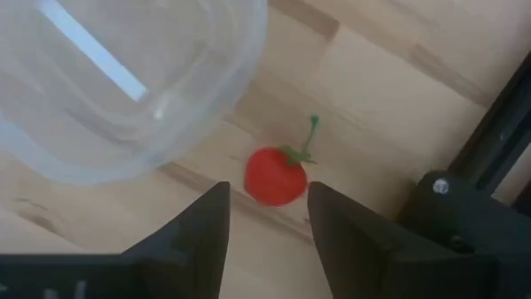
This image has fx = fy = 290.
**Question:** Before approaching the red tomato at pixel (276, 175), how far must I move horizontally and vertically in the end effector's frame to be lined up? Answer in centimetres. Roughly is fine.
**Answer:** right by 1; down by 3

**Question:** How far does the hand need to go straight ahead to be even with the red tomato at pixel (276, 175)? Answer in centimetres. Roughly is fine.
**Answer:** 6

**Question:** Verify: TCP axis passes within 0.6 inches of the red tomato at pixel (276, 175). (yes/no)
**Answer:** no

